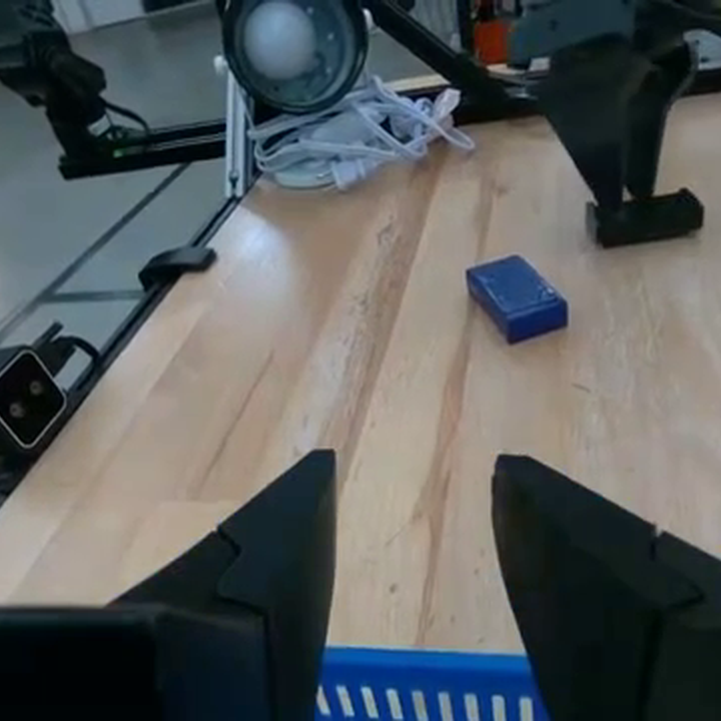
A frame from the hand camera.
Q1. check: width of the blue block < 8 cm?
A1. yes

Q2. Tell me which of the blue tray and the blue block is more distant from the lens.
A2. blue block

